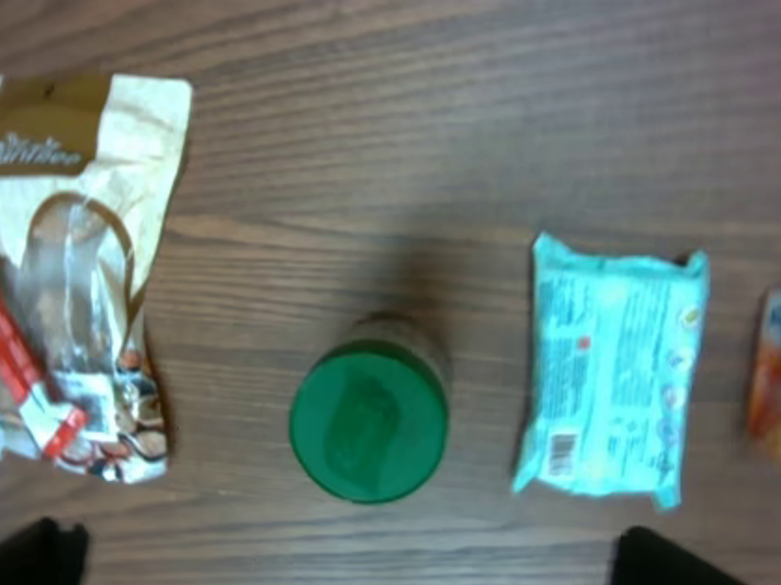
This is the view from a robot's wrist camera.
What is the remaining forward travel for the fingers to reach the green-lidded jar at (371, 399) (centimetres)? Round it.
around 14 cm
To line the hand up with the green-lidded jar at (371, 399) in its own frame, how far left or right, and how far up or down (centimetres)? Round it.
1 cm to the right and 5 cm down
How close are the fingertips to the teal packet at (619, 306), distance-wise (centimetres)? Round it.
around 22 cm
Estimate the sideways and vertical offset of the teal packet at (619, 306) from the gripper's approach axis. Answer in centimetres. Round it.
12 cm to the right and 3 cm down
